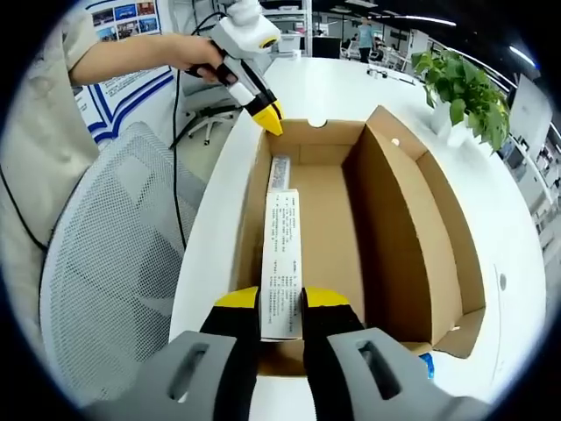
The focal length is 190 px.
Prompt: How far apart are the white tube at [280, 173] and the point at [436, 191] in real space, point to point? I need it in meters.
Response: 0.265 m

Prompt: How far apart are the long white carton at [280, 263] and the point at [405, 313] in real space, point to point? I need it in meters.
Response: 0.130 m

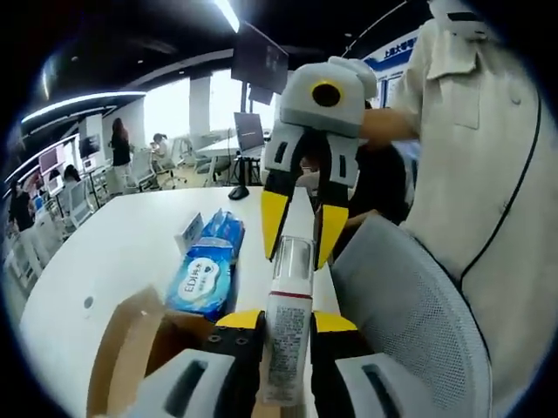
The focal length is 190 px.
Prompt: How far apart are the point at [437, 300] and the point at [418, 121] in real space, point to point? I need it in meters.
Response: 0.309 m

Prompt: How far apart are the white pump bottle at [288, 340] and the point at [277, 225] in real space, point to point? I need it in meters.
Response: 0.074 m

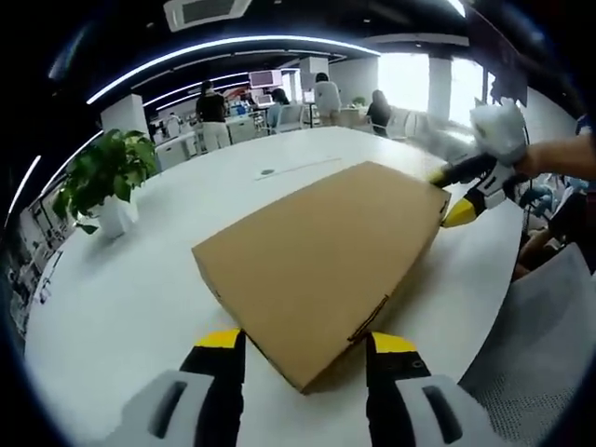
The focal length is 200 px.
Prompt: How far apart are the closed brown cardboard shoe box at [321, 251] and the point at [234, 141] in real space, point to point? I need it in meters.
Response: 2.990 m

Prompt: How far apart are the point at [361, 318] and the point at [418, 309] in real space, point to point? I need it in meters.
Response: 0.141 m

